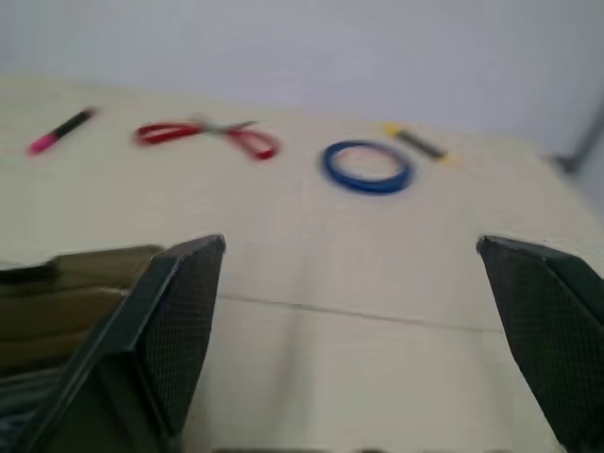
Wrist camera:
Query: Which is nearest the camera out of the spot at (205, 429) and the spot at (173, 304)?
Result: spot at (173, 304)
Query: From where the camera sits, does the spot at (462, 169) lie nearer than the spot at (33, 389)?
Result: No.
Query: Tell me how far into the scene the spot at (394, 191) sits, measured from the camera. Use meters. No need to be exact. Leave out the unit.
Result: 0.42
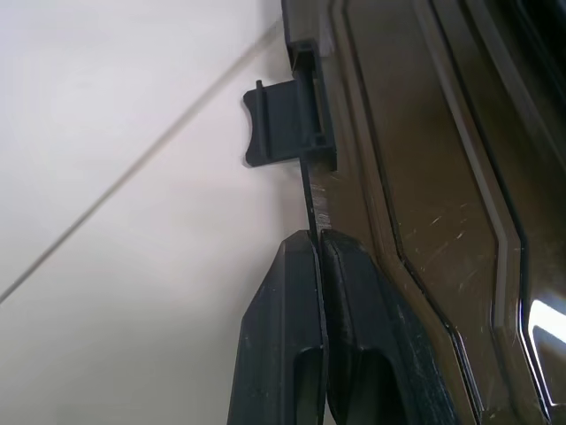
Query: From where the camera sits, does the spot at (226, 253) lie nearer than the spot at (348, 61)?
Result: Yes.
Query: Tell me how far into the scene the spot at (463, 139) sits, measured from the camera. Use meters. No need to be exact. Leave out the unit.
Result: 0.11
